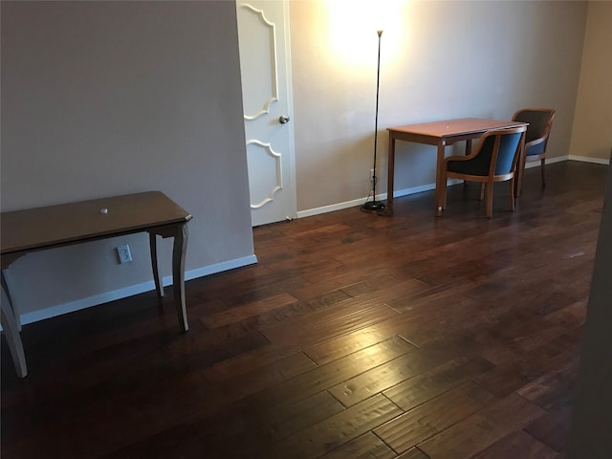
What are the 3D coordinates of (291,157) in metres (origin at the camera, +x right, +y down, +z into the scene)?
(-0.13, -0.63, 4.20)

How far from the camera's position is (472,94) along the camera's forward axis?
5.29m

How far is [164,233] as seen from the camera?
231 centimetres

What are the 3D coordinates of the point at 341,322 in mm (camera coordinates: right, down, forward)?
(191, 496, 2564)

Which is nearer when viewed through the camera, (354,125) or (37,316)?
(37,316)

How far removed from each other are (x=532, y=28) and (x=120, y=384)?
5.72m

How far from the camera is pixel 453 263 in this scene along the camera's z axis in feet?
10.8

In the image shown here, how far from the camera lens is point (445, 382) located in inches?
81.2

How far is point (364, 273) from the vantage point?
10.4 ft

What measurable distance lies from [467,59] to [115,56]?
3.80 metres

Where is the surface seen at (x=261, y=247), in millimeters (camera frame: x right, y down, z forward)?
(-342, 136, 3707)

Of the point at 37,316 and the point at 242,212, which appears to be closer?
the point at 37,316

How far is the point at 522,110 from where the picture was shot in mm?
5371

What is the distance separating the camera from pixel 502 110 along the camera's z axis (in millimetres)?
5652

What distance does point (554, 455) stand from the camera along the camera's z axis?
5.45 ft

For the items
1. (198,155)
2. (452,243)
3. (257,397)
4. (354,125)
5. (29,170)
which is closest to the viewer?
(257,397)

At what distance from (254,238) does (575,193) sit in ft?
11.0

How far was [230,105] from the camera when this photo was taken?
3.01 meters

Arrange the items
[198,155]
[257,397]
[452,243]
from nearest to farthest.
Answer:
[257,397], [198,155], [452,243]

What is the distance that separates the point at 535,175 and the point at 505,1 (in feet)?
6.54

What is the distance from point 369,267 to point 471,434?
159 centimetres

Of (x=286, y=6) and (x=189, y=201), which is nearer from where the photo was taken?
(x=189, y=201)

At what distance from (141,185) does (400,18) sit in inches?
117
